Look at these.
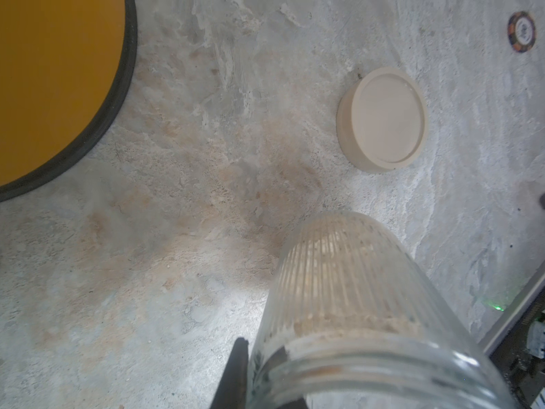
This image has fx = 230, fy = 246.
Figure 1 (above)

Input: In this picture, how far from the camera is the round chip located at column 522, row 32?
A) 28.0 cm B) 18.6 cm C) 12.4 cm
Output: A
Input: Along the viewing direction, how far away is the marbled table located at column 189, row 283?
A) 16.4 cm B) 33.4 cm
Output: A
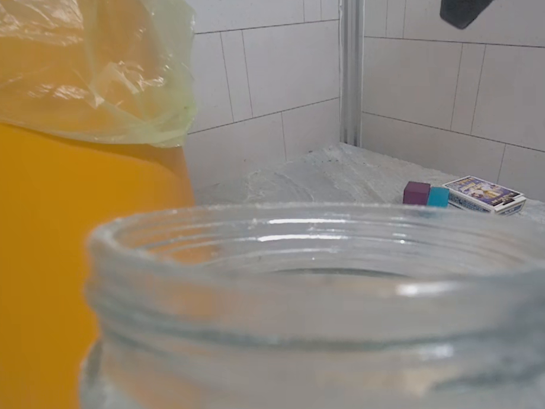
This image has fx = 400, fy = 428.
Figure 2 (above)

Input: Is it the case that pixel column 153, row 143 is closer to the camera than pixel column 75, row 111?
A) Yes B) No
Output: B
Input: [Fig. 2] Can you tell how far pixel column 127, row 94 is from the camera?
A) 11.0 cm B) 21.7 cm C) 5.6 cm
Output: B
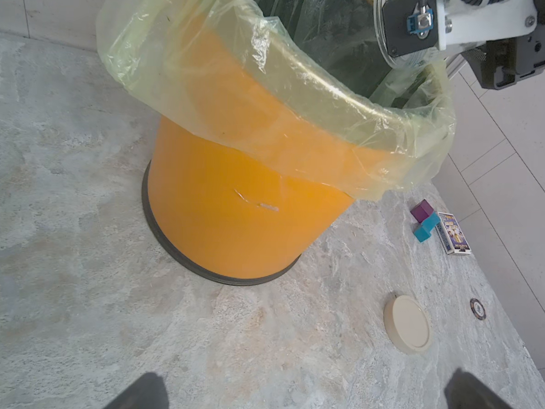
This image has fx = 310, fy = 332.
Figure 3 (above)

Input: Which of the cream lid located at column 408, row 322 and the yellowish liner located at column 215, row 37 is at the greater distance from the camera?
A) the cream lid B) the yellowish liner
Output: A
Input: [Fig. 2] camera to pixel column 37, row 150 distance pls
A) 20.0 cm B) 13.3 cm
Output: A
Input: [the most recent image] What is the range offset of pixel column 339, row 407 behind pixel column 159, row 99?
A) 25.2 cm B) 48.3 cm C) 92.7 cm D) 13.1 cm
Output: D
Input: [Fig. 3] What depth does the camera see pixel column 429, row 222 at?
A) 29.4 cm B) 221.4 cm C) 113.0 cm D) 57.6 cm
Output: D
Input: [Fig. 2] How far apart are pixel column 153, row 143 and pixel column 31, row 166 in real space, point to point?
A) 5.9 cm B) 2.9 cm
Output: A
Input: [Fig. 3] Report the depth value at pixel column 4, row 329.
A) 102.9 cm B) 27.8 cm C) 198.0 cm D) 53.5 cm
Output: B
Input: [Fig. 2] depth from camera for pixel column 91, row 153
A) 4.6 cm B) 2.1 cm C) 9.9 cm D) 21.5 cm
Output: D
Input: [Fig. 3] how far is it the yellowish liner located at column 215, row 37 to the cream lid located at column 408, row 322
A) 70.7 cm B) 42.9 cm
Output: B
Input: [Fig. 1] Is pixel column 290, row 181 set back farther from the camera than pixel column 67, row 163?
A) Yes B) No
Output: A
